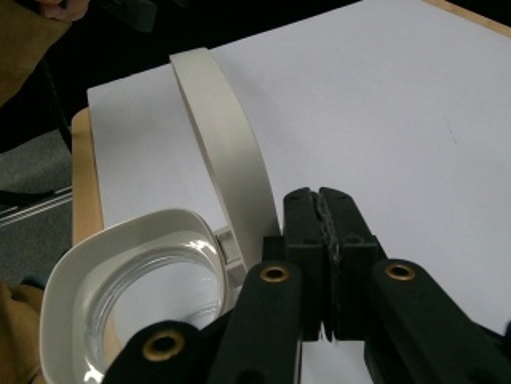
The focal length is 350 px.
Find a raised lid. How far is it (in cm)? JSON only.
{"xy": [222, 152], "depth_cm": 9.0}
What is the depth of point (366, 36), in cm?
46.9
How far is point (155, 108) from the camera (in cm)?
41.1
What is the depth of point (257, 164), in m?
0.093
